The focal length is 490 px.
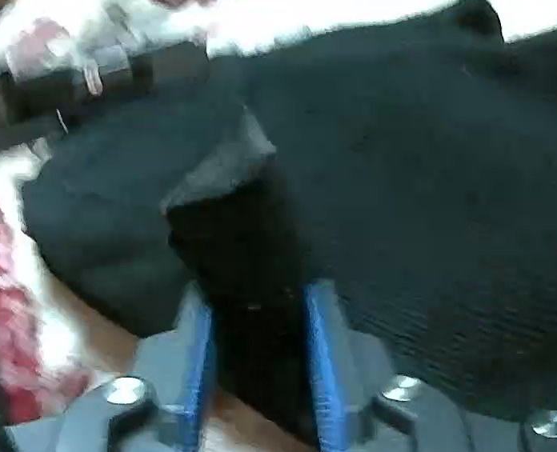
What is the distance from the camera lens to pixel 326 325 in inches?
4.10

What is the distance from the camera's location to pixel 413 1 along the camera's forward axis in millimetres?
229

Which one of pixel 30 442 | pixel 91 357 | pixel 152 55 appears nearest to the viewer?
pixel 30 442

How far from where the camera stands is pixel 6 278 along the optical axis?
356 millimetres

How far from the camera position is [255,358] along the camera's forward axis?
127 mm

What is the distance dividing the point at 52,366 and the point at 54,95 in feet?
0.568

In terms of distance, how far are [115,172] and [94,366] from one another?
101 millimetres

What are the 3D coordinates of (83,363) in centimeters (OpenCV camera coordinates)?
(-9.7, 7.2, 23.0)

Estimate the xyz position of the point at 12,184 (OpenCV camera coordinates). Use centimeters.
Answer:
(-29.0, -4.0, 48.3)

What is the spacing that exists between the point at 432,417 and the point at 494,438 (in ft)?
0.041

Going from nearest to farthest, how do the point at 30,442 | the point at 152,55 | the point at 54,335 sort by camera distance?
the point at 30,442, the point at 152,55, the point at 54,335

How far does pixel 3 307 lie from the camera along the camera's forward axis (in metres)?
0.329

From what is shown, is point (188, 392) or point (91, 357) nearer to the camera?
point (188, 392)

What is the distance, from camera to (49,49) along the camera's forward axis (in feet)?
1.639

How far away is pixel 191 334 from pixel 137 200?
0.135 metres

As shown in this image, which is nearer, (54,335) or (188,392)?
(188,392)

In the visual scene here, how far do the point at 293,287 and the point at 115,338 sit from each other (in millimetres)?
139

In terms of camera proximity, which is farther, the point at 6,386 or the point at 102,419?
the point at 6,386

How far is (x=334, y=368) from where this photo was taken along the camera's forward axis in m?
0.090

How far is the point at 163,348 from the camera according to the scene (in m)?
0.098

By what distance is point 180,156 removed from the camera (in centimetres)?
22.1

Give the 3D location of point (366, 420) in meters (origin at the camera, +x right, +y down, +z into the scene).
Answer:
(0.015, 0.033, 0.078)
